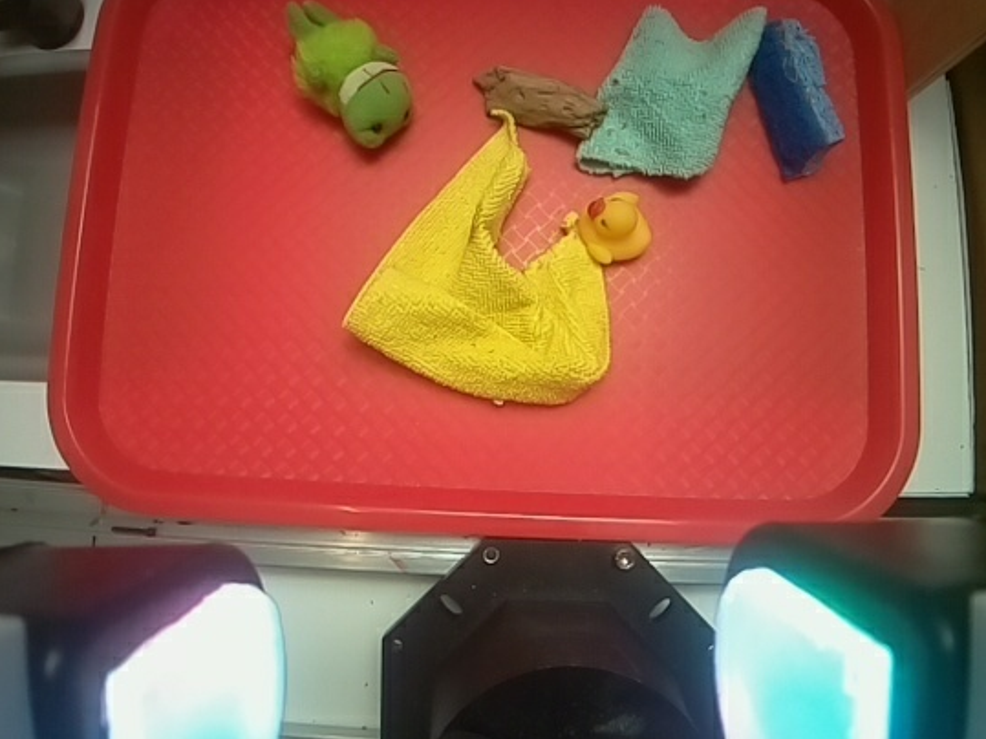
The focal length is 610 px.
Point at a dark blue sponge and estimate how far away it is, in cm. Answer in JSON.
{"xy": [794, 92], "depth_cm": 29.1}
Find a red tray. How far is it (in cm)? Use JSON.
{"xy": [125, 366], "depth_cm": 30.1}
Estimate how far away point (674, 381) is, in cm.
29.9
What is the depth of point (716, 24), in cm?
31.6
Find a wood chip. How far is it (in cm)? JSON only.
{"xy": [540, 96], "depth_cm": 30.1}
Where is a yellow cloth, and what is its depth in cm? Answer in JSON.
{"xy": [482, 297], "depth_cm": 29.1}
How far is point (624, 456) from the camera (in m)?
0.296
